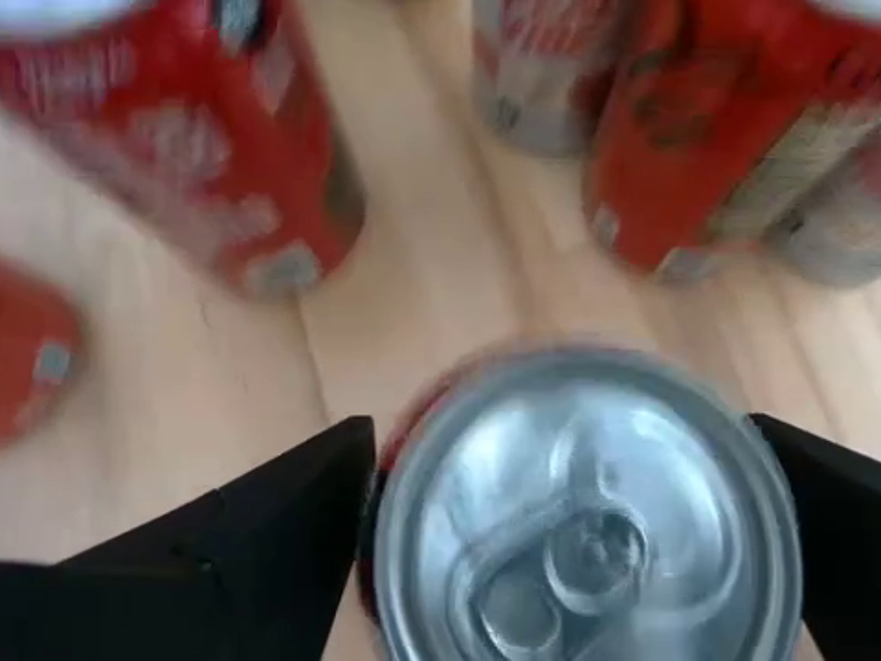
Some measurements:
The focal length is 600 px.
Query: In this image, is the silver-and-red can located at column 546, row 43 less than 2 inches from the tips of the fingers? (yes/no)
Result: No.
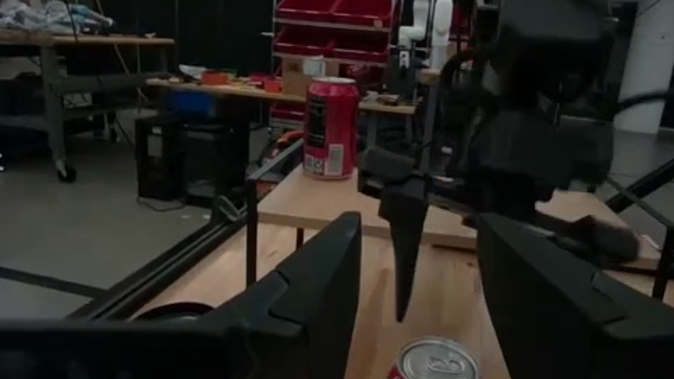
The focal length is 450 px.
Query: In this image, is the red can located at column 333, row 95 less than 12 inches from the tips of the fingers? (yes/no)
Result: No.
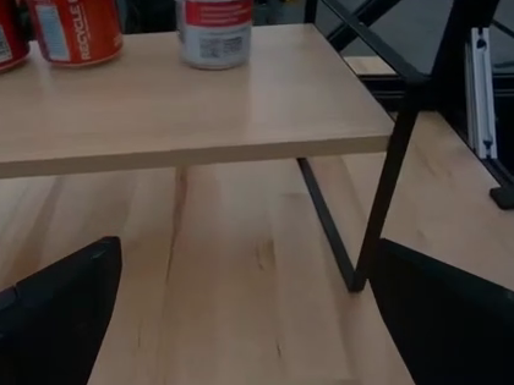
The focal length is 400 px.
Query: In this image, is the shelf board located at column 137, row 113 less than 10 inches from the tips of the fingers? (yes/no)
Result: Yes.
